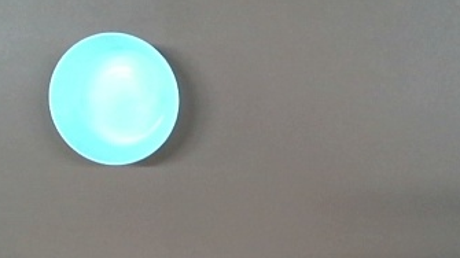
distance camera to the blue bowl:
52.2 centimetres.
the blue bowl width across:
12.0 centimetres.
